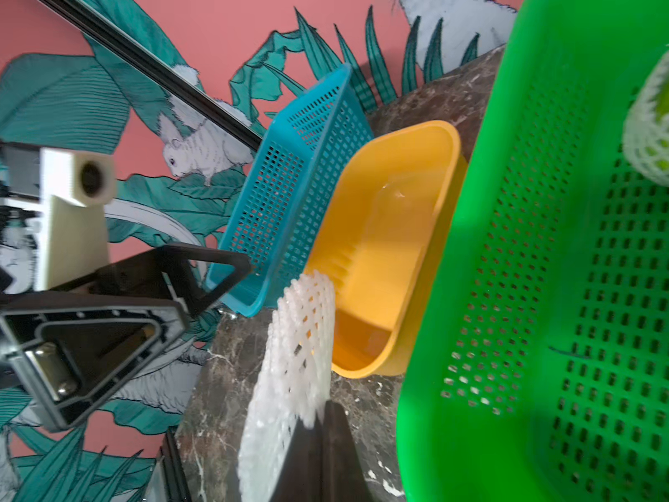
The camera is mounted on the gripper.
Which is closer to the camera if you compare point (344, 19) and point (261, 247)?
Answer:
Depth-wise, of point (344, 19) and point (261, 247), the nearer is point (344, 19).
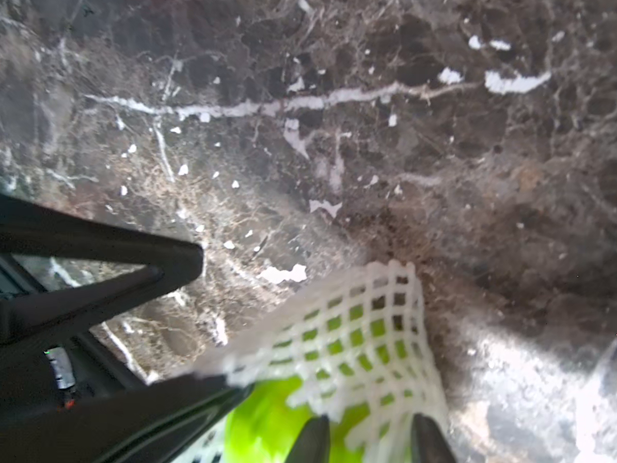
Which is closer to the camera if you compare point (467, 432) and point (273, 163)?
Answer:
Depth-wise, of point (467, 432) and point (273, 163), the nearer is point (467, 432).
